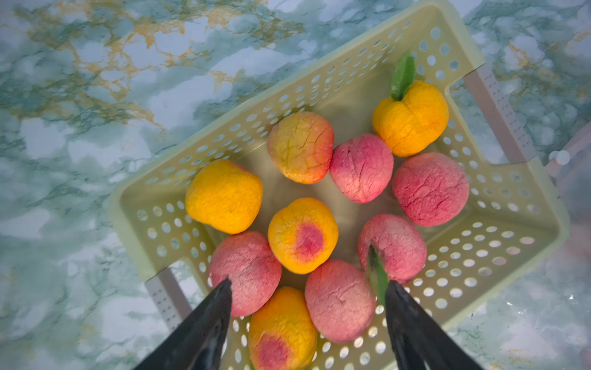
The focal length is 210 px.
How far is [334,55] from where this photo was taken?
16.1 cm

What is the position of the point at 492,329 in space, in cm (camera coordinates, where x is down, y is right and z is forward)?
(17.1, 22.0, 24.4)

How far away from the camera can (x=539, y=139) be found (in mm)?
253

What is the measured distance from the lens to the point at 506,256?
0.571ft

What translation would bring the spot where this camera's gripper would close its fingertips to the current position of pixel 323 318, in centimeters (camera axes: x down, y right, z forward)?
(6.7, 1.6, 8.5)

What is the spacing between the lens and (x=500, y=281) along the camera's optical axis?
0.161 m

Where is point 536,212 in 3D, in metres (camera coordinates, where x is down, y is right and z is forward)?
(0.032, 0.200, 0.179)

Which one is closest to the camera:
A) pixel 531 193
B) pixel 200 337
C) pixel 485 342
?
pixel 200 337

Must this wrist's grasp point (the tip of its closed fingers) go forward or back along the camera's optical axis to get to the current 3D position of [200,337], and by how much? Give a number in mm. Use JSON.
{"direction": "back", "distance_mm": 25}

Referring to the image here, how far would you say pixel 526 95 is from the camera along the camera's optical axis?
0.254 meters

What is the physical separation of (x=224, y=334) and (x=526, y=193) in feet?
0.812

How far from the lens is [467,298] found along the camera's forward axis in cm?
16.3

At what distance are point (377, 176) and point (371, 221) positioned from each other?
52 millimetres

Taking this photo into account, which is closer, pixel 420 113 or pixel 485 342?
pixel 420 113

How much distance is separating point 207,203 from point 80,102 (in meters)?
0.192

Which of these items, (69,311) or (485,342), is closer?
(69,311)

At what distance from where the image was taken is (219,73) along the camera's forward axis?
0.234m

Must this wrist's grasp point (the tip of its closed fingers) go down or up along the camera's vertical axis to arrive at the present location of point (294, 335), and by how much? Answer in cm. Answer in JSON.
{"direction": "down", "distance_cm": 7.9}

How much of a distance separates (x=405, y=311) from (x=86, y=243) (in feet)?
1.007

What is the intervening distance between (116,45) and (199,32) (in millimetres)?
92

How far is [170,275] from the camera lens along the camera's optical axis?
6.04 inches

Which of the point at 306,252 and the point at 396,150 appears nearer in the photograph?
the point at 306,252

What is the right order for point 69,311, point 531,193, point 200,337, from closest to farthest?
point 200,337
point 531,193
point 69,311

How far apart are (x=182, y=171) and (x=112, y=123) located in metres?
0.126

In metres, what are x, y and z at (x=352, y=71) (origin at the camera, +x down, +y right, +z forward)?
(-0.093, 0.045, 0.200)

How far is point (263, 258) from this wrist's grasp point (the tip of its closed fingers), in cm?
10.2

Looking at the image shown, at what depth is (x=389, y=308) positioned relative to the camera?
0.090 metres
